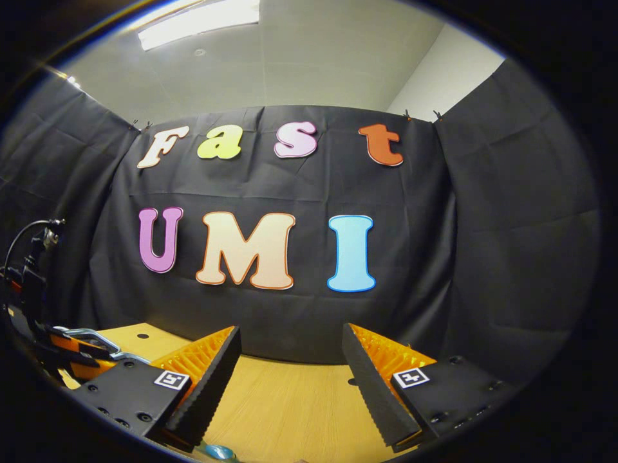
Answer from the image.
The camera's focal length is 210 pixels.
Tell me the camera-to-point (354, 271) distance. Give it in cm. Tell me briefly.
The depth is 72.3 centimetres.

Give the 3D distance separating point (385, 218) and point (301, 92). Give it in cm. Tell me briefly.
It's about 204.5 centimetres.

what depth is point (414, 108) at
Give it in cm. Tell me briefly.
135.5 centimetres or so.

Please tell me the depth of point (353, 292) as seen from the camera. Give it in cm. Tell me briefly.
It's about 70.5 centimetres away.

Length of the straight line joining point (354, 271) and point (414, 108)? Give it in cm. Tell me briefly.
My estimate is 173.9 centimetres.

